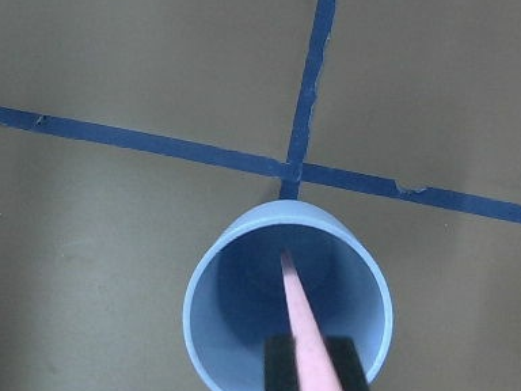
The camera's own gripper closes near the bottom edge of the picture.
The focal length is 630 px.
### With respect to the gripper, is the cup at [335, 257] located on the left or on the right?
right

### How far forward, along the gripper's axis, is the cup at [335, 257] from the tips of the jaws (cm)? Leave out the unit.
16.5

